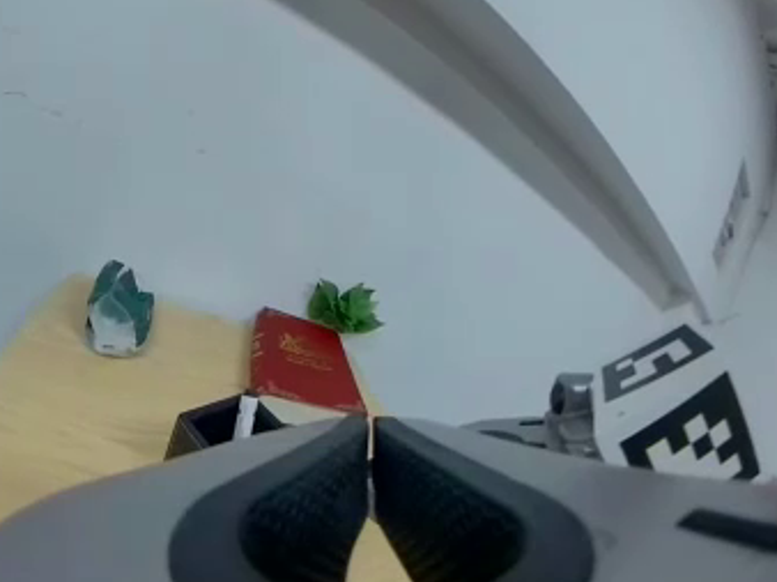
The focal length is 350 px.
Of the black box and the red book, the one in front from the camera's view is the black box.
